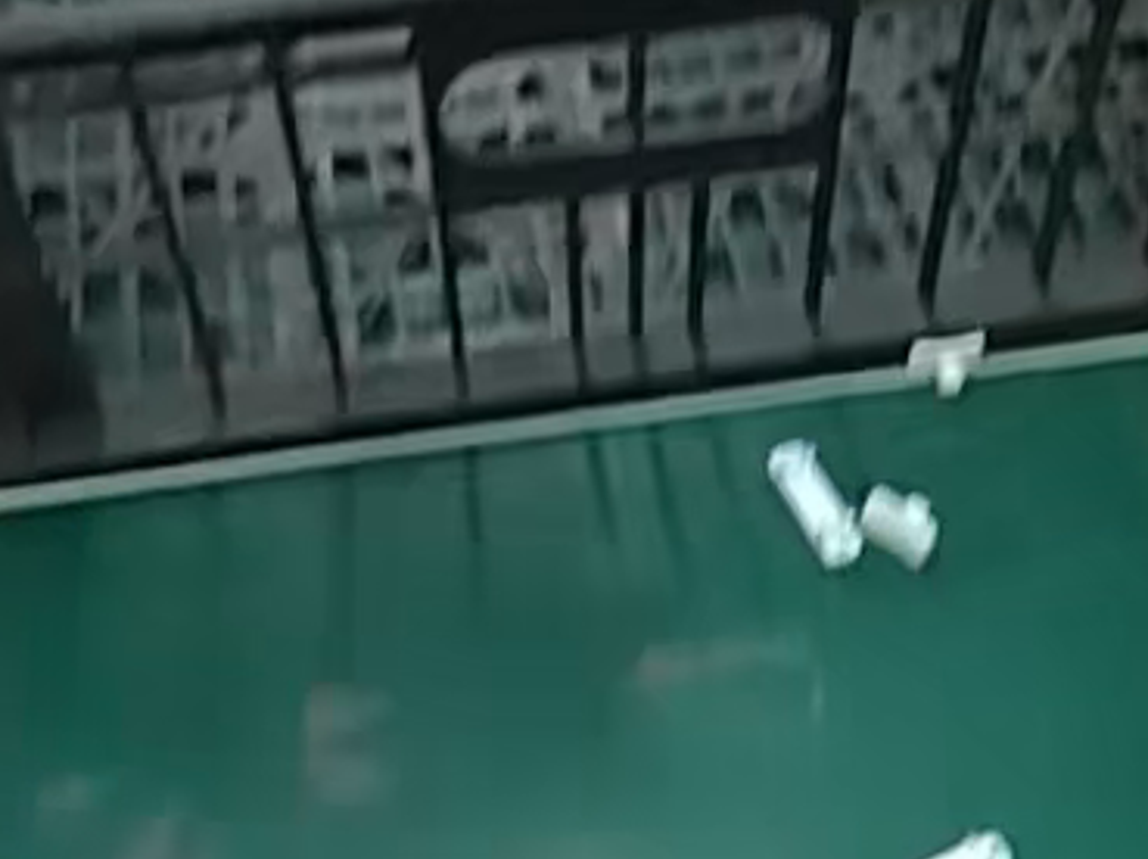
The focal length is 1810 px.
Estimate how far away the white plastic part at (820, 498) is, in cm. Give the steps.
Endpoints: (779, 443), (853, 565)
Physical span ~ 3.7 cm
Span in pixels = sqrt((853 - 779)**2 + (565 - 443)**2) = 143 px
Depth = focal length * physical span / span in pixels = 1810 * 3.7 / 143 = 46.8 cm
